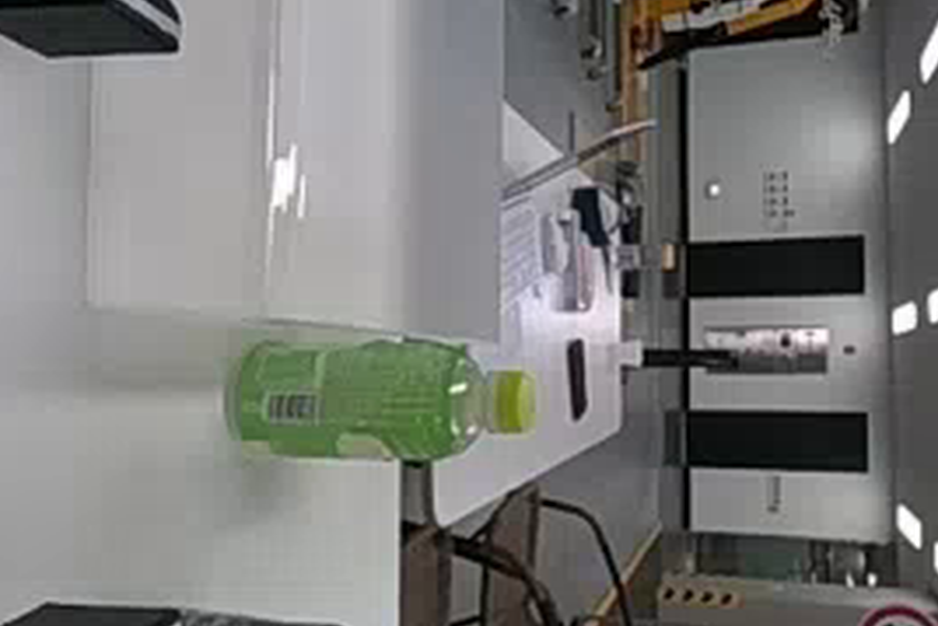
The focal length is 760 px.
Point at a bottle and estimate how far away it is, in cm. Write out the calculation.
Position in the image: (390, 400)
Edges: (229, 402), (533, 402)
Apparent size = 533 - 229 = 304 px
Real size ≈ 15.3 cm
Depth = focal length · real size / apparent size = 760 · 15.3 / 304 = 38.2 cm
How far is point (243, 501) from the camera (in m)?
0.396
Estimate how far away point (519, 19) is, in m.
3.576
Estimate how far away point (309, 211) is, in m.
0.460
